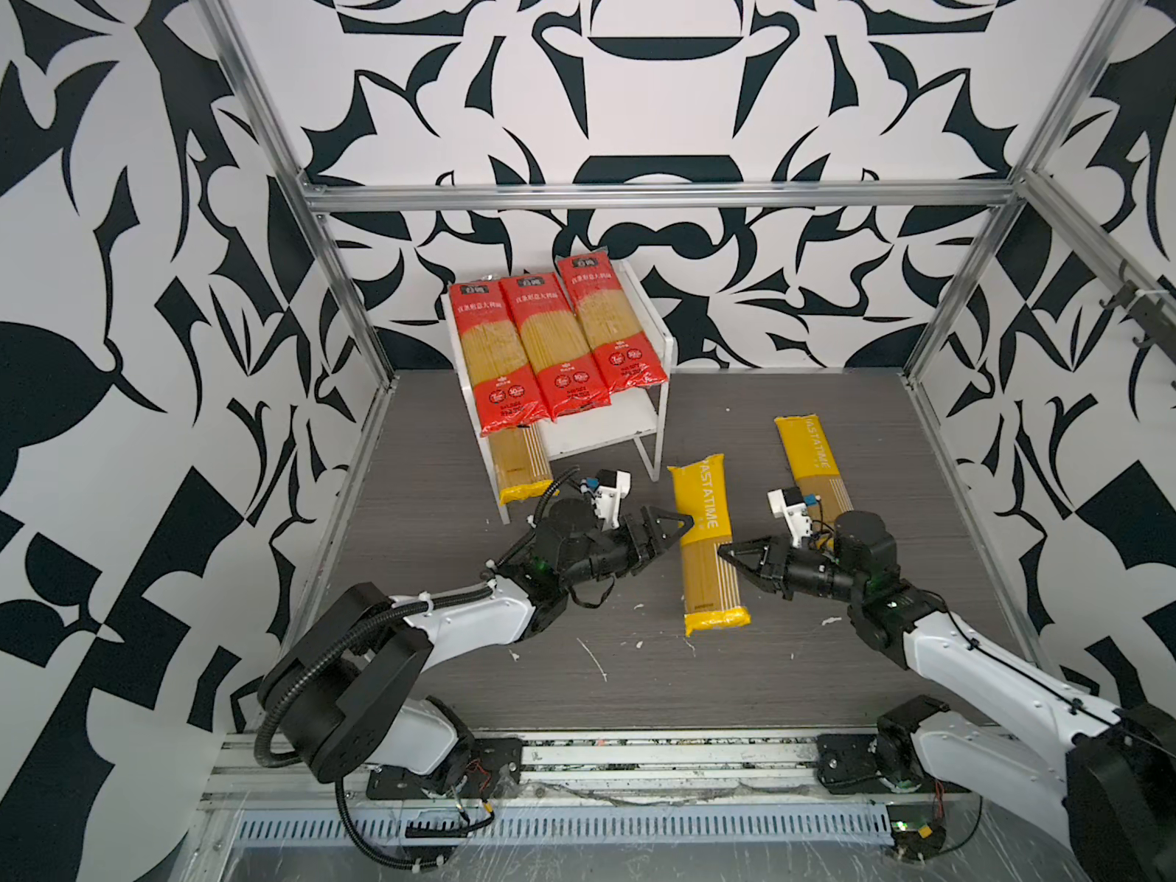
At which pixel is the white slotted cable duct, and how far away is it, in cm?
(572, 821), 72.1 cm
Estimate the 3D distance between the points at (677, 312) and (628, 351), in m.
0.447
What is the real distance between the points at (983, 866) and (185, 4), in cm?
149.1
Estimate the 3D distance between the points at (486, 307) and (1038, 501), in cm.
93.2
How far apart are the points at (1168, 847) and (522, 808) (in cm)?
64.5
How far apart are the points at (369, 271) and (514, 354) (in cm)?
51.5
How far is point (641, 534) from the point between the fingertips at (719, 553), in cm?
13.2
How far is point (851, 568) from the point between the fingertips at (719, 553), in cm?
18.5
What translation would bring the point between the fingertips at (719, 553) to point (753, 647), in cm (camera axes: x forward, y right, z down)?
7.2, 6.4, 16.2
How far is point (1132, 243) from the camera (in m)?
0.752
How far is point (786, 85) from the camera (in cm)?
84.2
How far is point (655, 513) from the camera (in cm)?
74.7
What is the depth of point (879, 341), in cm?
123.5
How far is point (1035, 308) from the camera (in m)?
0.934
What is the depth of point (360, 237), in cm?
102.7
